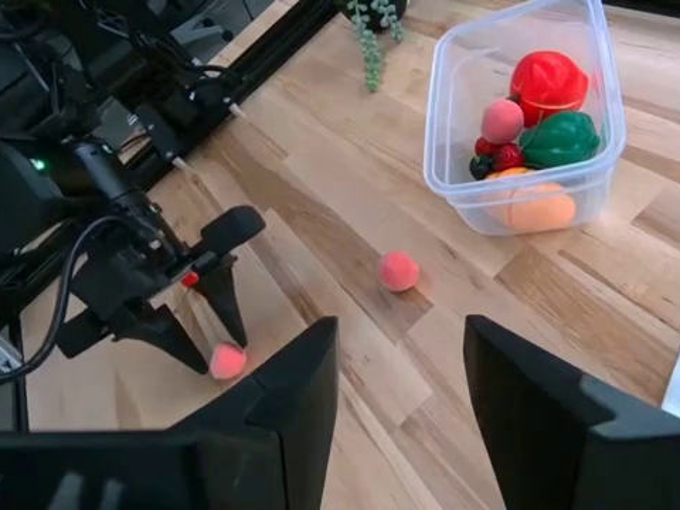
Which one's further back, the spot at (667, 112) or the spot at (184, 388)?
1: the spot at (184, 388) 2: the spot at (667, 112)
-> 1
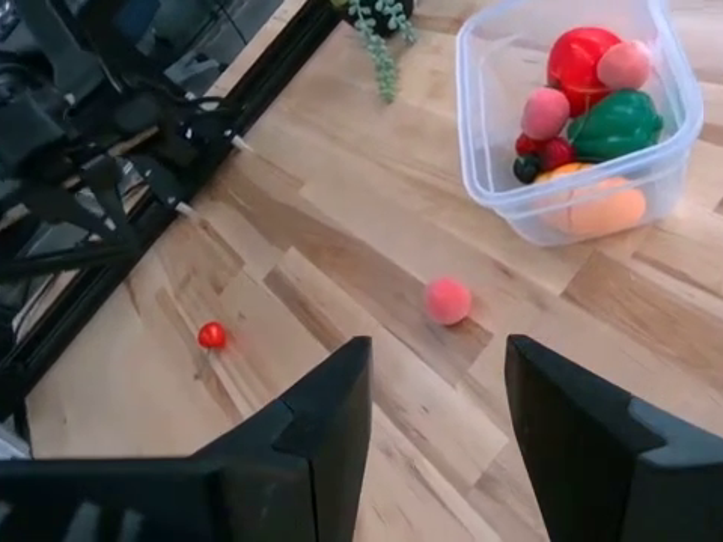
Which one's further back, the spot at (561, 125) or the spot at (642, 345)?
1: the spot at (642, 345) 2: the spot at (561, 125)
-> 2
